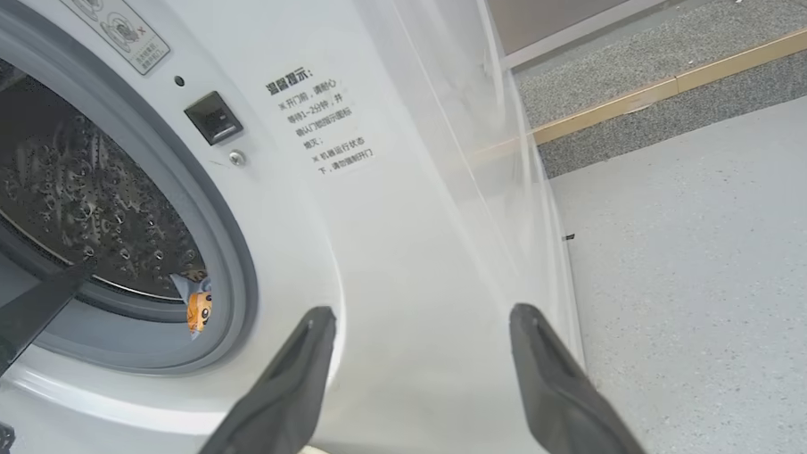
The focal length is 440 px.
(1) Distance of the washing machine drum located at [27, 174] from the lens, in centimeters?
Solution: Somewhere near 49.2 cm.
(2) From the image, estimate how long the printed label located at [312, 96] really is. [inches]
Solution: 1.9 in end to end.
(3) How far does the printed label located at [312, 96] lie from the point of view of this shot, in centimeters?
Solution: Its depth is about 18.6 cm.
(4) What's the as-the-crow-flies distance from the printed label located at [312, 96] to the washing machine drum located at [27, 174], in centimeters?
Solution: Somewhere around 51.1 cm.
